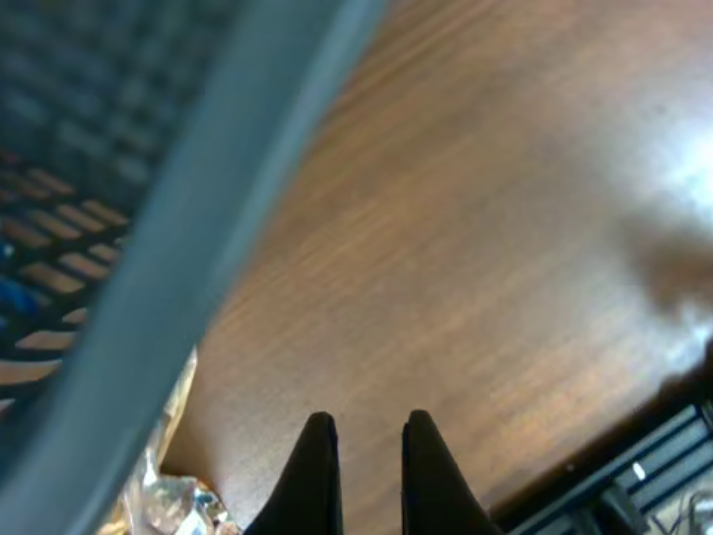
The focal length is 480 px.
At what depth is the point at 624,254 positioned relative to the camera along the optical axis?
0.342 metres

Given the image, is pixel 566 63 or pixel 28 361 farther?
pixel 28 361

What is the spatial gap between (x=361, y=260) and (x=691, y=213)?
24.6 centimetres

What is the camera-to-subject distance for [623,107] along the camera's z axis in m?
0.328

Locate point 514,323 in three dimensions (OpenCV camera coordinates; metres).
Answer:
(0.118, 0.042, 0.352)

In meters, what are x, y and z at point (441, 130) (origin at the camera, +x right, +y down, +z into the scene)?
(0.060, -0.096, 0.335)

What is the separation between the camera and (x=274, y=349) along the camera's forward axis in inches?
14.23

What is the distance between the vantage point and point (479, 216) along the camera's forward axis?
1.123 feet

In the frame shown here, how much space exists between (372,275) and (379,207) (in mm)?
49

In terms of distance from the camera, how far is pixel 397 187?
0.342m

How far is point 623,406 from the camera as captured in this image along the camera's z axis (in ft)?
1.174

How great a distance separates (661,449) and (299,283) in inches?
11.82

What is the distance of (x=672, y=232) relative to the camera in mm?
338

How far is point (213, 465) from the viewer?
37.6cm

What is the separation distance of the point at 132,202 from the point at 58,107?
0.071 metres

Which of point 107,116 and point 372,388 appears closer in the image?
point 107,116

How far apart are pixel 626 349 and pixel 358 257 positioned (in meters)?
0.216

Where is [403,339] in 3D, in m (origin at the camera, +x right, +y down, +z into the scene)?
(0.035, 0.053, 0.357)

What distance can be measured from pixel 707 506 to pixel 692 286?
6.87 inches

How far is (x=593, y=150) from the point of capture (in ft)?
1.091
